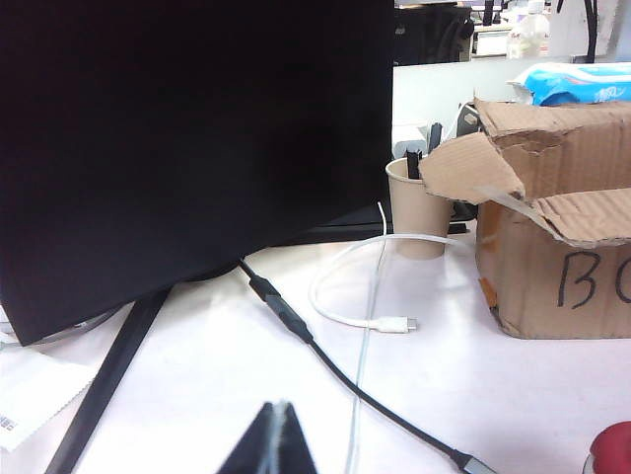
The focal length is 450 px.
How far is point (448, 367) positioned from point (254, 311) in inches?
6.92

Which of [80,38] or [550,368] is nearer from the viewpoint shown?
[80,38]

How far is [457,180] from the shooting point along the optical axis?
1.055 feet

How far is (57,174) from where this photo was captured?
292mm

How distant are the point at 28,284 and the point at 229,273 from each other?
0.19 metres

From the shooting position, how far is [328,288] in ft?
1.43

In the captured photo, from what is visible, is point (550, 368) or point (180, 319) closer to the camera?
point (550, 368)

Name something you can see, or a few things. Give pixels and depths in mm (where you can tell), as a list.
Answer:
- monitor [188,138]: 336 mm
- white cable [370,297]
- paper cup [419,211]: 452 mm

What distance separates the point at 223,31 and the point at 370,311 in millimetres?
255

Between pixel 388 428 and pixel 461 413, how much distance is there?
0.165ft

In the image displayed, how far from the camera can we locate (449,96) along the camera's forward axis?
64.7cm

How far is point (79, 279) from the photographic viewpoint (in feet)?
1.07

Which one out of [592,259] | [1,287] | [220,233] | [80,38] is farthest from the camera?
[220,233]

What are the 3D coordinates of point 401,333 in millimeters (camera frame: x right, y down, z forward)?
(65, 79, 372)

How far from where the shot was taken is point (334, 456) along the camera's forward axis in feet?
0.90

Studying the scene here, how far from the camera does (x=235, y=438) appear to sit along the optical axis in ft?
0.95

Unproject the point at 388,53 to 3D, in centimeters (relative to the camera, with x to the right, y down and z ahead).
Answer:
(6.1, -17.4, 42.4)

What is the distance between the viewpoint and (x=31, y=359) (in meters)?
0.36
